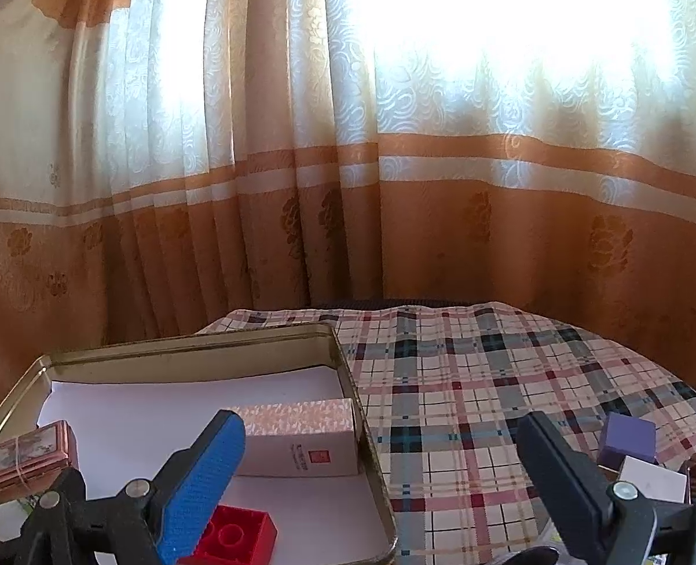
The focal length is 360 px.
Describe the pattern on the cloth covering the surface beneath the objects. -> The cloth has a plaid pattern of crossing dark, red and pale stripes.
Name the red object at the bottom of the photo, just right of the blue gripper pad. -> It is a red toy building block with round studs.
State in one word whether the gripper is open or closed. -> Open
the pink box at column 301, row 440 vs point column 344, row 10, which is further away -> Point column 344, row 10
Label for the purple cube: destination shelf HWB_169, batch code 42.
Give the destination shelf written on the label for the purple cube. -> The destination shelf is HWB_169.
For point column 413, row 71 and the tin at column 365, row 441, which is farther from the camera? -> Point column 413, row 71
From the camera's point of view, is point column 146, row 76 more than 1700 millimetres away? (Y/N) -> N
